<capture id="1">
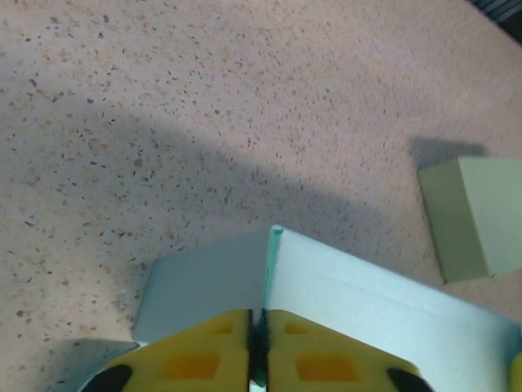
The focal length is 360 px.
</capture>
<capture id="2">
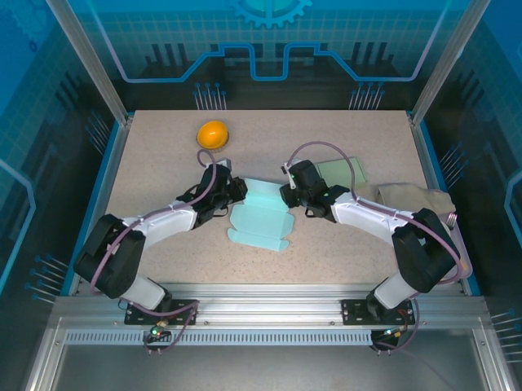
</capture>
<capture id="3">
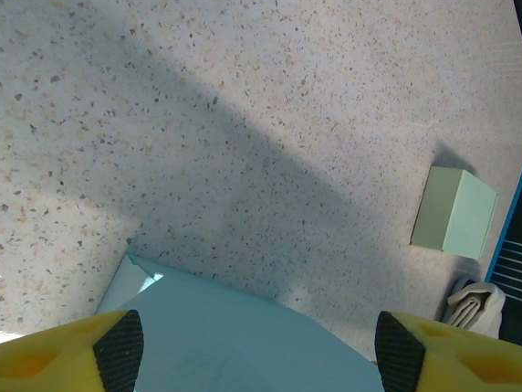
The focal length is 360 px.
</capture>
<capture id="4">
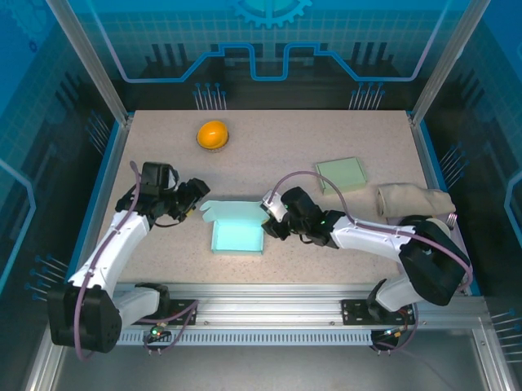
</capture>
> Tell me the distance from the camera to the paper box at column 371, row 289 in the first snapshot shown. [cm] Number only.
11.9
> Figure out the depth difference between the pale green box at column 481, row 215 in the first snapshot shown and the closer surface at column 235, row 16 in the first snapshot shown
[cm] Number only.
5.2
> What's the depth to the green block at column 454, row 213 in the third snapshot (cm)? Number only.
43.4
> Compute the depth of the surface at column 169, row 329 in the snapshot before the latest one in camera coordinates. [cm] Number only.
15.5
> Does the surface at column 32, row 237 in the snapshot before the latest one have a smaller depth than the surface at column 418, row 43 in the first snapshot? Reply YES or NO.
YES
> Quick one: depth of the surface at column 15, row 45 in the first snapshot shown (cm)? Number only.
16.6
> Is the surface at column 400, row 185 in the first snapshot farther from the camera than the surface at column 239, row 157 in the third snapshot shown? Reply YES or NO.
YES
